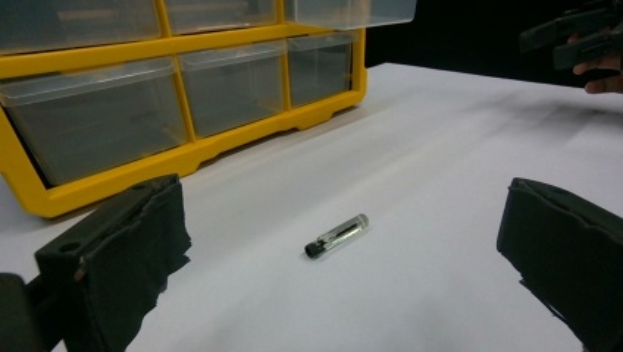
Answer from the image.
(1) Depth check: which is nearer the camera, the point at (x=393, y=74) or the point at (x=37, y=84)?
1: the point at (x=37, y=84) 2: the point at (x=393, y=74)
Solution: 1
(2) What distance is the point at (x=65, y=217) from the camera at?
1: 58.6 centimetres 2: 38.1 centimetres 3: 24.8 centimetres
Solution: 3
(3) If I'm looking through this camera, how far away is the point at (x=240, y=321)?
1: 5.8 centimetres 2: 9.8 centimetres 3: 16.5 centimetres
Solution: 3
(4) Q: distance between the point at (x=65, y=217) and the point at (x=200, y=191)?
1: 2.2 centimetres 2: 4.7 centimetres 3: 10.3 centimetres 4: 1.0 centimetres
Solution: 3
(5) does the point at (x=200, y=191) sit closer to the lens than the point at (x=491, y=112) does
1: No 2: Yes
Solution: 2
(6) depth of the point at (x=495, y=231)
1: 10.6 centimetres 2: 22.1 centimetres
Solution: 2
